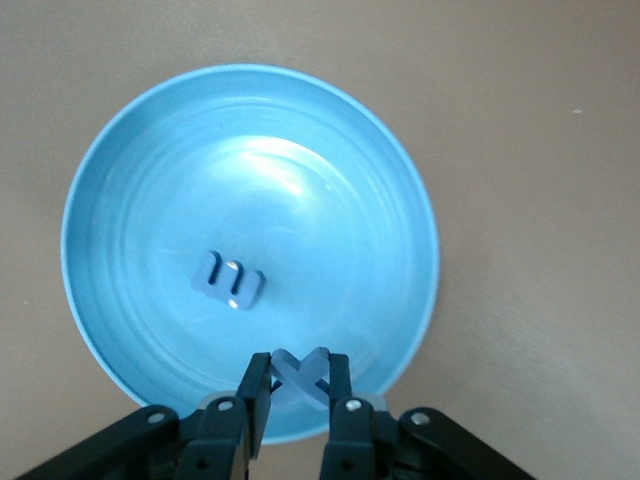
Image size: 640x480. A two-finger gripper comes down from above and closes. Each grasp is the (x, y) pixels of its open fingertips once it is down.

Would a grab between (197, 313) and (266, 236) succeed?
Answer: No

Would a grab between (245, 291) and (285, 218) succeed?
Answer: No

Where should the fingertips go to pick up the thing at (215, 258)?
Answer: [[185, 298], [271, 261]]

